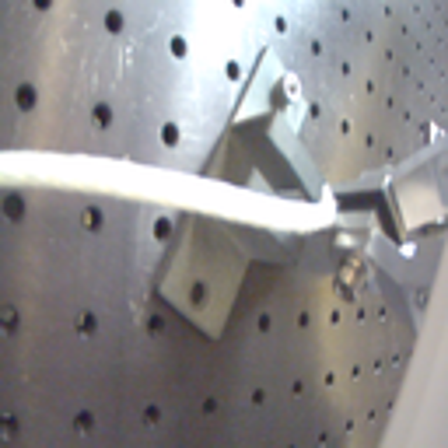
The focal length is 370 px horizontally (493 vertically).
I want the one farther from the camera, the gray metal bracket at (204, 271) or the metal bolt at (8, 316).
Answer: the gray metal bracket
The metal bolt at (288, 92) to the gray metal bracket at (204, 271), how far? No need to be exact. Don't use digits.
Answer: six centimetres
